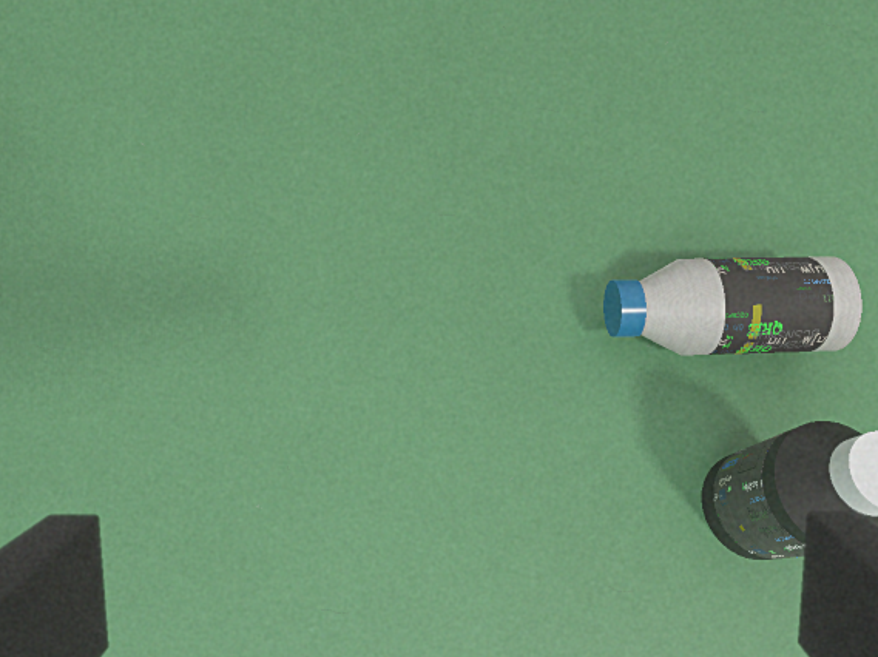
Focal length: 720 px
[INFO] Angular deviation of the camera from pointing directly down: 21 deg
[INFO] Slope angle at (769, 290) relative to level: 5 deg
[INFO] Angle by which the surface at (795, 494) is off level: 58 deg
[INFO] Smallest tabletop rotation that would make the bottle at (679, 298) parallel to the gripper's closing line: 3 deg
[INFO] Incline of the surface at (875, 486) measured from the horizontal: 0 deg
